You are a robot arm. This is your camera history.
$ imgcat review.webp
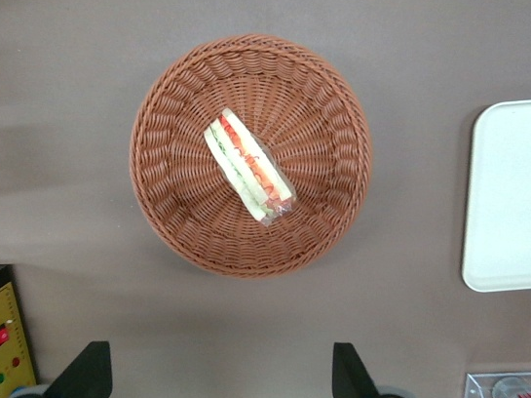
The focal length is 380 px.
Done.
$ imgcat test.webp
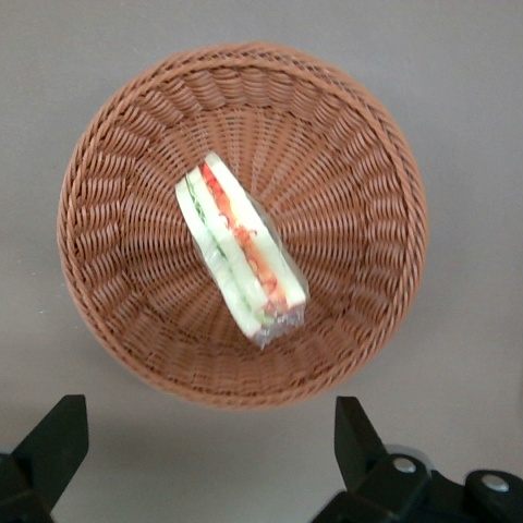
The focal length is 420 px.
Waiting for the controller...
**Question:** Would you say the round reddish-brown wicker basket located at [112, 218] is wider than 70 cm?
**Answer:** No.

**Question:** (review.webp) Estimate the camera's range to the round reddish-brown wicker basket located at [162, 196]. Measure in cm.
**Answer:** About 49.4 cm.

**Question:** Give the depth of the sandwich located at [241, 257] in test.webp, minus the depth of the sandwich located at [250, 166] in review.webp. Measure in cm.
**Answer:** -12.7 cm.

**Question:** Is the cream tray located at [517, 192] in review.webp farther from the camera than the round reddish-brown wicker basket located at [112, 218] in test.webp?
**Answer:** Yes.

